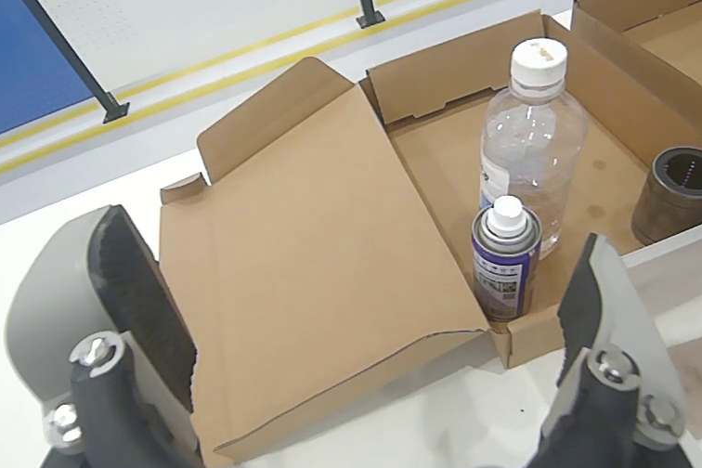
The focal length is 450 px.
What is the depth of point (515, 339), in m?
0.284
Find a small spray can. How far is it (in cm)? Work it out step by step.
Position in the image: (506, 258)
Endpoints: (473, 258), (539, 258)
Size in pixels = 539 - 473 = 66 px
True size ≈ 4.2 cm
Distance from the camera = focal length * true size / size in pixels = 450 * 4.2 / 66 = 28.6 cm
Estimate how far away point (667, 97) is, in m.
0.408
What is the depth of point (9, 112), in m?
2.292
